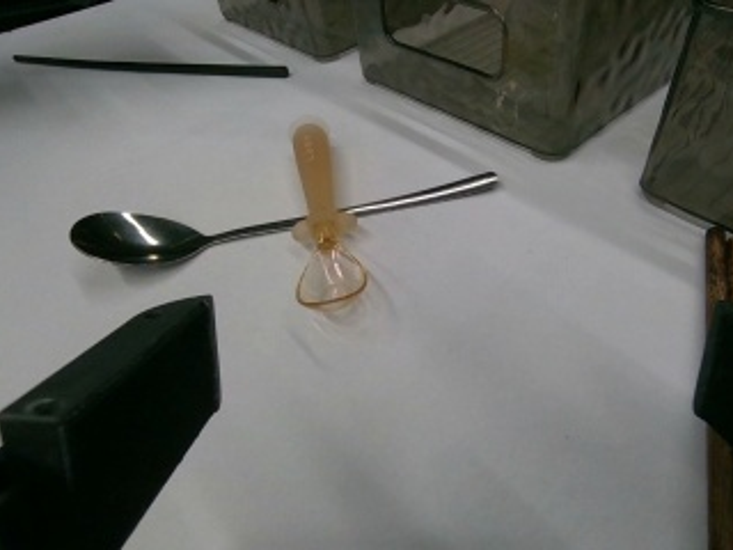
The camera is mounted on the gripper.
**Report the point-to-point distance between the metal spoon at [150, 239] and pixel [182, 319]. Measure in cm. Number only.**
15.2

**Report the point-to-point distance between the orange plastic spoon at [321, 216] and pixel [195, 519]. Measure in cm. Number only.**
12.3

**Report the point-to-point distance between pixel [516, 173] and pixel [686, 296]. Measure in cm. Number only.**
9.3

**Report the point-to-point distance between pixel [500, 374] and pixel [422, 154]. Measure in cm. Number only.**
13.1

**Tell me which of the metal spoon at [150, 239] and pixel [40, 193] is more distant from the lens.**
pixel [40, 193]

**Which lies at the greater depth: pixel [182, 319] or the orange plastic spoon at [321, 216]?**
orange plastic spoon at [321, 216]

**Between pixel [195, 519] and pixel [422, 154], which is nearer the lens?**
pixel [195, 519]

**Need the closer of pixel [686, 296] and pixel [516, 173] to the camera.**
pixel [686, 296]

